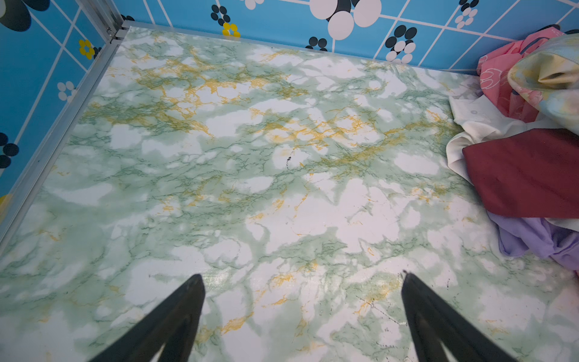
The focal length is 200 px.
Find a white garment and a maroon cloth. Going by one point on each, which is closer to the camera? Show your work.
White garment: at (485, 125), depth ≈ 38.1 cm
Maroon cloth: at (523, 169), depth ≈ 32.9 cm
Compare the depths: 32.9 < 38.1
Answer: maroon cloth
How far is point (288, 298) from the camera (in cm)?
25.3
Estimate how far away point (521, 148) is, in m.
0.342
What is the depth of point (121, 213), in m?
0.261
